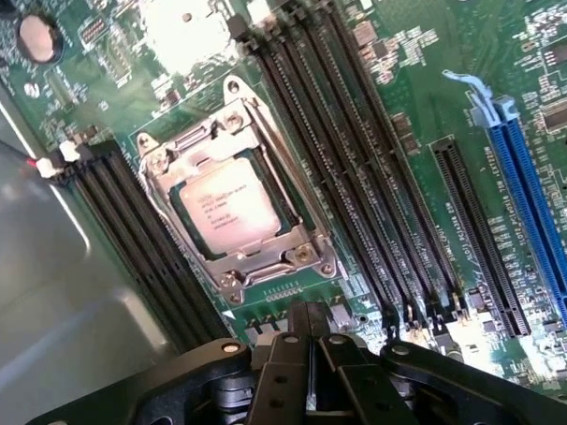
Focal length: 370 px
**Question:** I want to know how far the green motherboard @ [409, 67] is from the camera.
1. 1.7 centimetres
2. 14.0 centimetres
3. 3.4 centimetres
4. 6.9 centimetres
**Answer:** 2. 14.0 centimetres

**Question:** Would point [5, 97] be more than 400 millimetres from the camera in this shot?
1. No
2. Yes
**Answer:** 1. No

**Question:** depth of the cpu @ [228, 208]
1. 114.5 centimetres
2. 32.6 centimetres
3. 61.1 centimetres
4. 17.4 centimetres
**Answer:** 4. 17.4 centimetres

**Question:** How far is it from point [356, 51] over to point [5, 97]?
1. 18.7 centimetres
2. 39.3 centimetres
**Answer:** 1. 18.7 centimetres

